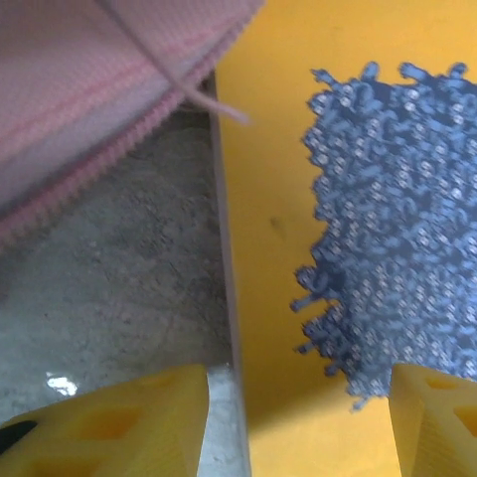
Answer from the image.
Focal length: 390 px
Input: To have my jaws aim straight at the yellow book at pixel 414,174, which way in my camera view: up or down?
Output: Up
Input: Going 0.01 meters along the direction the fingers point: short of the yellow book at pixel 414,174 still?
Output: Yep
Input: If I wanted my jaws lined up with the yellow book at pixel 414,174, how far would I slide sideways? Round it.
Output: Right: 0.03 meters
